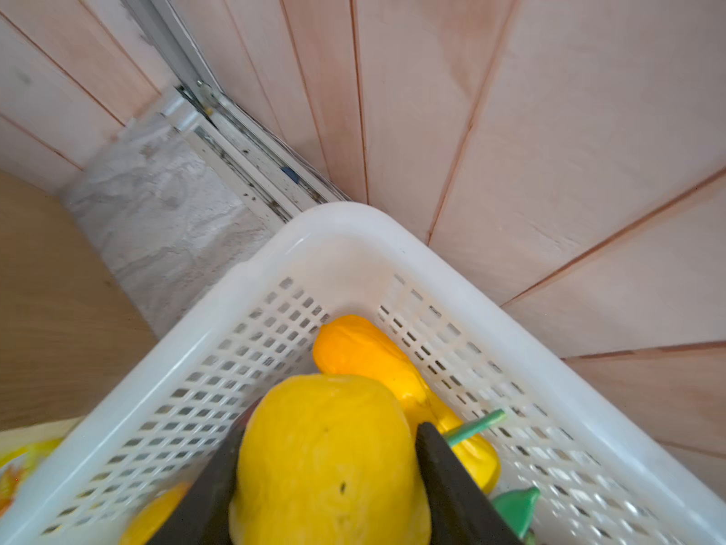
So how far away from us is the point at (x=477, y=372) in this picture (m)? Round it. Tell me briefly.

Roughly 0.15 metres.

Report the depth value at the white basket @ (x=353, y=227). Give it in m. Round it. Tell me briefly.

About 0.14 metres from the camera.

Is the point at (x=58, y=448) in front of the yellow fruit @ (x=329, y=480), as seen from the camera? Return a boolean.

false

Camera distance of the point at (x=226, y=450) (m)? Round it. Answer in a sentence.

It's 0.08 metres away.

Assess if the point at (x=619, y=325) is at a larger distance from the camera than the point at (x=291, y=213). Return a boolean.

false

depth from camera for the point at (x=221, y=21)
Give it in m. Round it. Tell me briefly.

0.23 metres.

